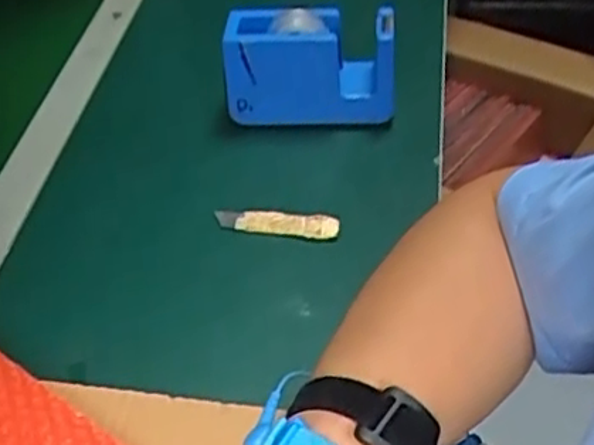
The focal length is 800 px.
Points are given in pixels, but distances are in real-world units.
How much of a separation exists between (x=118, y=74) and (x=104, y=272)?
0.916ft

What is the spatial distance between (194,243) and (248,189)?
2.81 inches

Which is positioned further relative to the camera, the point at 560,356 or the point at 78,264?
the point at 78,264

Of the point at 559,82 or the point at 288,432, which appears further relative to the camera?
the point at 559,82

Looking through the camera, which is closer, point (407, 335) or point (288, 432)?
point (288, 432)

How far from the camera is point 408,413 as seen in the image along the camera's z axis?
380 millimetres

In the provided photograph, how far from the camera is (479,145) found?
58.75 inches

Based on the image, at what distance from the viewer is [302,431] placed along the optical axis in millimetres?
368

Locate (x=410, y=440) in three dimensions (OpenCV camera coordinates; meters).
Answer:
(0.052, 0.100, 0.372)

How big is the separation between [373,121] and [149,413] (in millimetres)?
299

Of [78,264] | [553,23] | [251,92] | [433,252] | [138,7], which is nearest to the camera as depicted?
[433,252]

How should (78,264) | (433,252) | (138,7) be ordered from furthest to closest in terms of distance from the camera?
(138,7) → (78,264) → (433,252)

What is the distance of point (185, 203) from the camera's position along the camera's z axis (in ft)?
2.009

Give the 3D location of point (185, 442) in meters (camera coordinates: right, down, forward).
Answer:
(-0.064, 0.127, 0.460)

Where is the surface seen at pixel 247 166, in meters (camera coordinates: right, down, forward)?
(-0.039, -0.044, 0.631)

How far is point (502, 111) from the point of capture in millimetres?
1540

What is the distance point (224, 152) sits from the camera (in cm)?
63.4

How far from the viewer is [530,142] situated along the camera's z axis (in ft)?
4.972

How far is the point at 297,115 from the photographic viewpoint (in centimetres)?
64.8

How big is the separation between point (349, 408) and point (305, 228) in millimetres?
202

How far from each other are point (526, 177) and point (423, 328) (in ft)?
0.360

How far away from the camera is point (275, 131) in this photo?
2.122ft
